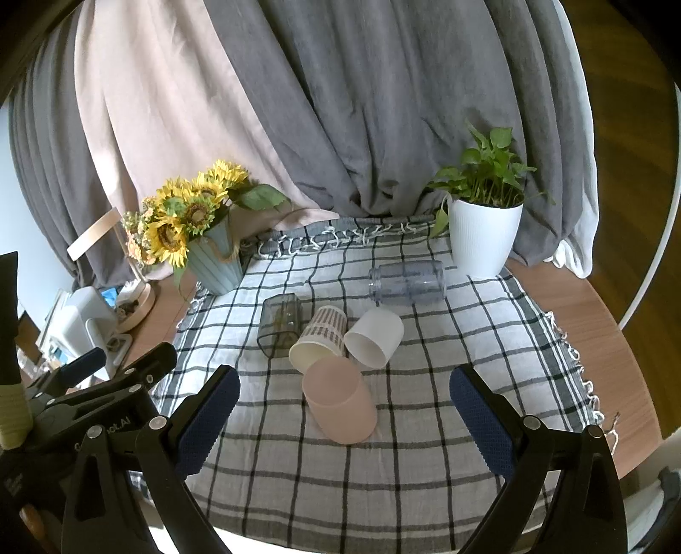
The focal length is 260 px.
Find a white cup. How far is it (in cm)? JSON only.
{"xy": [374, 339], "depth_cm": 31.5}
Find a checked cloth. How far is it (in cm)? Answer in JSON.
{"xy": [425, 426], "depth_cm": 27.4}
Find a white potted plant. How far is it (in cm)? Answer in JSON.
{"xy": [484, 226], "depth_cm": 36.3}
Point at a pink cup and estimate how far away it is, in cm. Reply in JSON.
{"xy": [340, 401], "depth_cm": 21.9}
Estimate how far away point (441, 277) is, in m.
0.406
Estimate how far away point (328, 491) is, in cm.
23.3
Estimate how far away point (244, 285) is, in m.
0.553
